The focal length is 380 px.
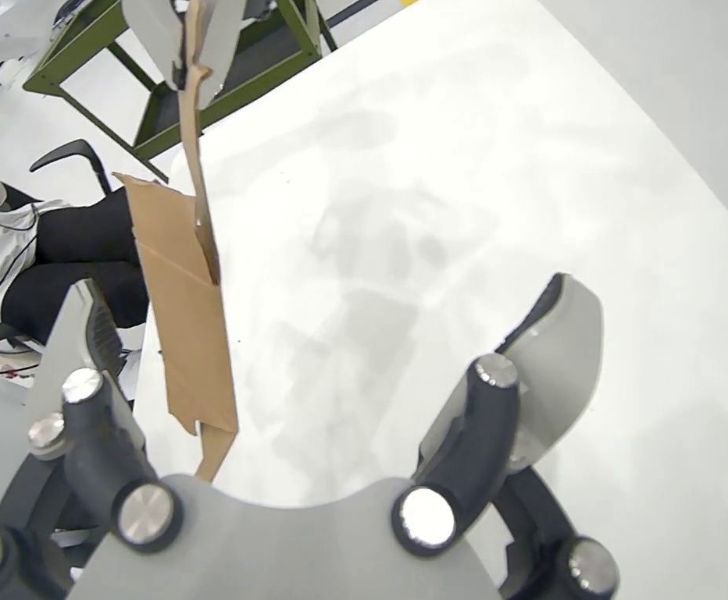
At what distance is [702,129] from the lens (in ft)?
2.770

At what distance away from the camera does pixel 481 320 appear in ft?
1.038

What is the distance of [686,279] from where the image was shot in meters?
0.270

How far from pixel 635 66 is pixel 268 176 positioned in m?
1.046

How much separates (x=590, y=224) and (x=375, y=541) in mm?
317

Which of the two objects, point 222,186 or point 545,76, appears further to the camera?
point 222,186

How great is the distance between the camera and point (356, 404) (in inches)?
13.18

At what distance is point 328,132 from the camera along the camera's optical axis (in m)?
0.456

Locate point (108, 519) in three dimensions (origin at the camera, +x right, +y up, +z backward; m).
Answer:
(-0.042, -0.037, -0.058)

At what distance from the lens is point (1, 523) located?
6.1 cm

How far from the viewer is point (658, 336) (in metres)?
0.267

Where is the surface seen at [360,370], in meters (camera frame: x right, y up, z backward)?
(-0.005, -0.061, -0.344)

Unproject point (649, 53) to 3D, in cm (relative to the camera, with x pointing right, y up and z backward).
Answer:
(74.7, 63.3, -93.7)

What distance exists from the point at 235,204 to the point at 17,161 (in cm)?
306.6

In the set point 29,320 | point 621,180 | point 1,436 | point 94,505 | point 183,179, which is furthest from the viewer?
point 29,320

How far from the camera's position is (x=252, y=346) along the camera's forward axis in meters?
0.402

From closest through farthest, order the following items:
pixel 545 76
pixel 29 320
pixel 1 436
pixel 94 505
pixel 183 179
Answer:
1. pixel 94 505
2. pixel 545 76
3. pixel 1 436
4. pixel 183 179
5. pixel 29 320

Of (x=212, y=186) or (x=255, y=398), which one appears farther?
(x=212, y=186)

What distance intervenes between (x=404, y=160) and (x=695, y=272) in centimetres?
25.8

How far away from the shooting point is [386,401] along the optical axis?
1.066 ft

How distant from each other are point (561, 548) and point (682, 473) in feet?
0.743

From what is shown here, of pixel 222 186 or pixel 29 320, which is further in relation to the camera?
pixel 29 320

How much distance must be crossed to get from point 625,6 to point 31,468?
1506 mm
